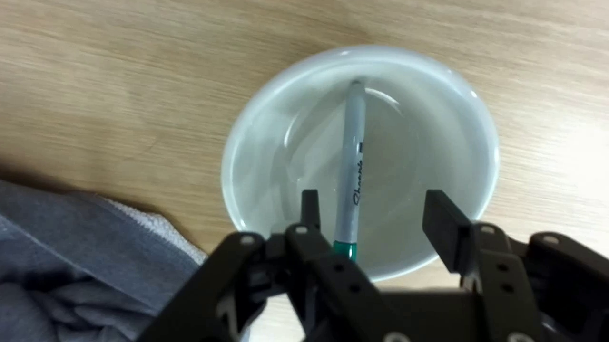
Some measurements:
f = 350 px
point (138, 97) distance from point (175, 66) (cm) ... 3.0
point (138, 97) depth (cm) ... 20.2
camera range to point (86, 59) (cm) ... 19.0
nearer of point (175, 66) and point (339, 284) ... point (339, 284)
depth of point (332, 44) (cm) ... 18.9
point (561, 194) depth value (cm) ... 24.4
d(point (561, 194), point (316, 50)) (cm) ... 19.8
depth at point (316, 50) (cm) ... 19.0
